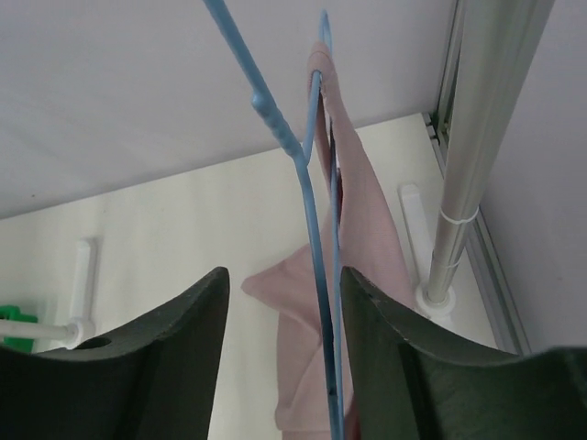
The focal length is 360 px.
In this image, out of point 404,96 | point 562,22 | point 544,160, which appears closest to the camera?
point 562,22

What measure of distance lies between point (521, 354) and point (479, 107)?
0.49 meters

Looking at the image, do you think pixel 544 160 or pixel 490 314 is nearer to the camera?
pixel 544 160

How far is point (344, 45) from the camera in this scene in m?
0.51

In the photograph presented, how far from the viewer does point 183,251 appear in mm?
673

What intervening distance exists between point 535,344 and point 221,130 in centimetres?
58.9

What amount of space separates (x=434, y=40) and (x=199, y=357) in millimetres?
574

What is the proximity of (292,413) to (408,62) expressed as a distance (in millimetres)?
563

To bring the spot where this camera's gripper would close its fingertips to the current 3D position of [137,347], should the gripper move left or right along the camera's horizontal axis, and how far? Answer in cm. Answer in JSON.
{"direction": "left", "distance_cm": 2.5}

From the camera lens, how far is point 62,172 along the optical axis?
27.59 inches

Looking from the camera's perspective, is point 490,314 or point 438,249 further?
point 490,314

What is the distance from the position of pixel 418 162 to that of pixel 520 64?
1.752ft

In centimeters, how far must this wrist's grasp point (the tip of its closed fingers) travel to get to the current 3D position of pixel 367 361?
6.0

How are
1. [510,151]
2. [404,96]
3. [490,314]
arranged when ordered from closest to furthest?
[510,151]
[490,314]
[404,96]

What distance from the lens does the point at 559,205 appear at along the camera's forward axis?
0.37 metres

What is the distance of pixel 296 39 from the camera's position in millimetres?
493

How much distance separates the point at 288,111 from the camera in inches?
24.49

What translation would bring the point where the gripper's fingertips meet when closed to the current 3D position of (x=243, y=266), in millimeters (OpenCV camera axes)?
(-84, 56, 484)

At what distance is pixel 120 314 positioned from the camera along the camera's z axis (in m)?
0.66

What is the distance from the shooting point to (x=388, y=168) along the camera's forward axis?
63.2cm

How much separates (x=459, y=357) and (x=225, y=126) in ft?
2.06

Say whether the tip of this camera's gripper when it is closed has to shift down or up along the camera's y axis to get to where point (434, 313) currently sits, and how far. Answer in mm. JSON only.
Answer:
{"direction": "down", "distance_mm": 109}

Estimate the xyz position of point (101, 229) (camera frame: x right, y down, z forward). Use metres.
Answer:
(-0.398, 0.013, 0.740)

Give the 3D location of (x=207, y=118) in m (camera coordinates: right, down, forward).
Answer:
(-0.147, -0.179, 0.615)

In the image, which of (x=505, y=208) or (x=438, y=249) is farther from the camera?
(x=505, y=208)

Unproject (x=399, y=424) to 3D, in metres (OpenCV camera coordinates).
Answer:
(0.021, 0.040, 0.071)

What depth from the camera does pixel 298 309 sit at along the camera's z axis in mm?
576
